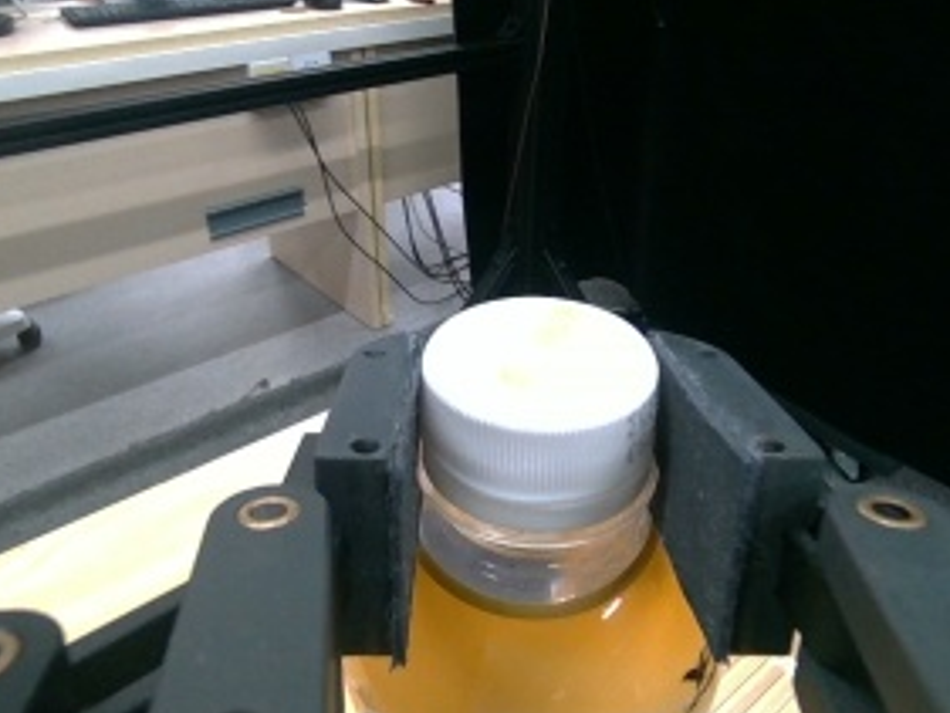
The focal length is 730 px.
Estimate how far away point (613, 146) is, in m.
1.533
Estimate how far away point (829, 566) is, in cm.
6.4
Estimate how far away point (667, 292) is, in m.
1.597
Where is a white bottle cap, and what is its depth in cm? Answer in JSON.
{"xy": [539, 366], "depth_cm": 8.4}
